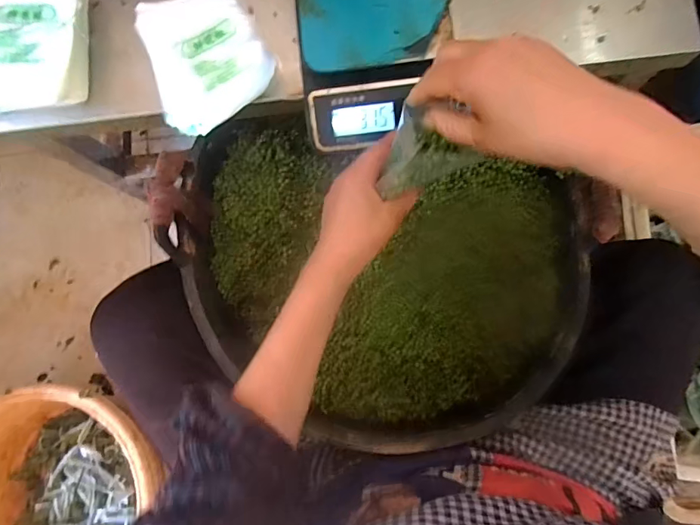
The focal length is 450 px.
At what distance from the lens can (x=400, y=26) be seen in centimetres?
44.0

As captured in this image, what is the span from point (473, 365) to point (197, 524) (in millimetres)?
324

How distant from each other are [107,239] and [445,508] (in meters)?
0.897

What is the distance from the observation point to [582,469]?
17.52 inches

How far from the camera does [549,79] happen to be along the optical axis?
250 mm

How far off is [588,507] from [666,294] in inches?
9.71

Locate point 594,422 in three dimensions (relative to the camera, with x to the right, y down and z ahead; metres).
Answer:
(0.252, 0.165, 0.461)

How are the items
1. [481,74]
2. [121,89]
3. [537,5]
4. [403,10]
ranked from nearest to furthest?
[481,74]
[403,10]
[537,5]
[121,89]

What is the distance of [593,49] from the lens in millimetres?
478

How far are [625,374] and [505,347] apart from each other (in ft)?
0.592

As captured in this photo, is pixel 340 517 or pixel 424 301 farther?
pixel 424 301

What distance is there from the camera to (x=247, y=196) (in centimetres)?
55.0

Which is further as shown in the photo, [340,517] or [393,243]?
[393,243]

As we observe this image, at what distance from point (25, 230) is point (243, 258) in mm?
732

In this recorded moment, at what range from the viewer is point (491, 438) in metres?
0.445

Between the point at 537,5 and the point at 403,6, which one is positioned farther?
the point at 537,5

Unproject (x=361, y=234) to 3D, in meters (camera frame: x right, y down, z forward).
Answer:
(0.009, -0.023, 0.373)

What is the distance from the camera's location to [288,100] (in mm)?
490

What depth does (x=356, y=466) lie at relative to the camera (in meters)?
0.416

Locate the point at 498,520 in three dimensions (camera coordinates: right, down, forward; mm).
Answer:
(103, 178, 310)

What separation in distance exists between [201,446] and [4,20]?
0.513 m

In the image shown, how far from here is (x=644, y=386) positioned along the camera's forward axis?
528 mm

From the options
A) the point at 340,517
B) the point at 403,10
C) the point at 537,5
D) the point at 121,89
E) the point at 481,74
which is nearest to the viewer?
the point at 481,74
